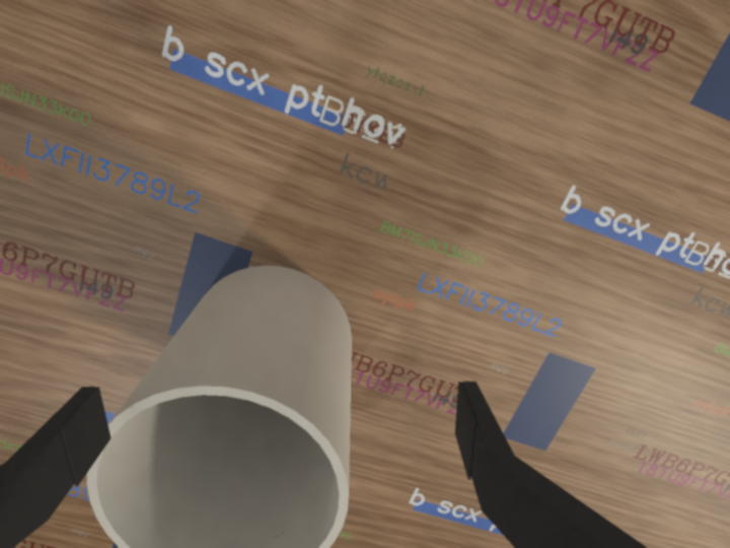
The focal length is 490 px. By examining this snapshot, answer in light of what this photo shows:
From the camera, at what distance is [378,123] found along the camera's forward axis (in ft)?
0.71

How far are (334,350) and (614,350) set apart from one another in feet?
0.51

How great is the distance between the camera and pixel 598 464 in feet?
0.93

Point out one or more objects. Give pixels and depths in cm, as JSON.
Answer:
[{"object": "mug", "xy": [231, 443], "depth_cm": 22.9}]

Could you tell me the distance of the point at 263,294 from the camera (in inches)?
8.06

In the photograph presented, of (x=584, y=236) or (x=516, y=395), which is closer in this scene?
(x=584, y=236)

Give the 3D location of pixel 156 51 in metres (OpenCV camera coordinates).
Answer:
(-0.087, -0.093, 0.205)

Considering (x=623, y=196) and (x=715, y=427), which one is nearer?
(x=623, y=196)

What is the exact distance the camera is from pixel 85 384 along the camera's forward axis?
10.23 inches

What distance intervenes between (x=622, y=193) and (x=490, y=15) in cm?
10.1

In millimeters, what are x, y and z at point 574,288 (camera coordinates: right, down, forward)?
(105, 7, 245)

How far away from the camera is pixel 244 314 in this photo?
0.19m

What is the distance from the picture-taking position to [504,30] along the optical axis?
0.670 ft

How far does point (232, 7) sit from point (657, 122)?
0.621 feet

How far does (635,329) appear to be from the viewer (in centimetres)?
25.4

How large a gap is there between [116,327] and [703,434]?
325 mm

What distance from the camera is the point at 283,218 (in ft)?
0.76

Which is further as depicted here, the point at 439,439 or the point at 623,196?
the point at 439,439
